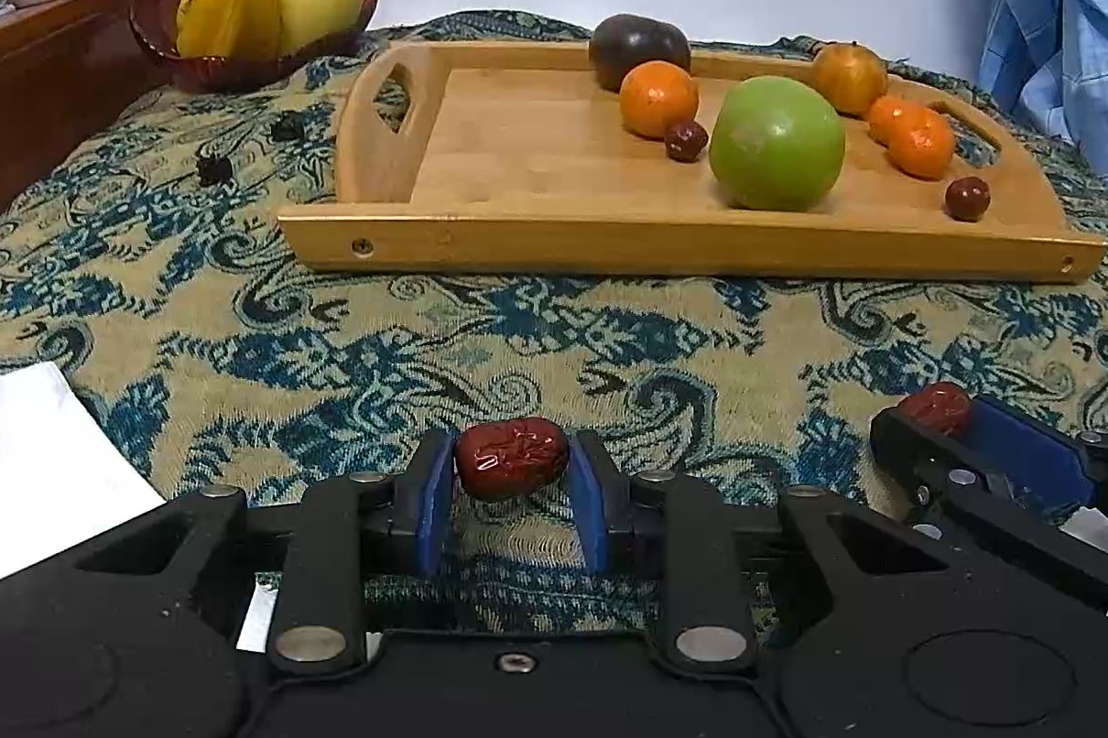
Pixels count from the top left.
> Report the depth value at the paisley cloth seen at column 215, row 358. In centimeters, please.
22.0 centimetres.
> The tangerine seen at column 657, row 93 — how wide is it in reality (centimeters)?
4.1 centimetres.
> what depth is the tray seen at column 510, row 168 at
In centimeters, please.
31.7 centimetres.
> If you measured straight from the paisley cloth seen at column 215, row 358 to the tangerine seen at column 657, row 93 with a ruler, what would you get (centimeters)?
24.2 centimetres.
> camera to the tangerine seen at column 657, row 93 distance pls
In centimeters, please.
33.3 centimetres.
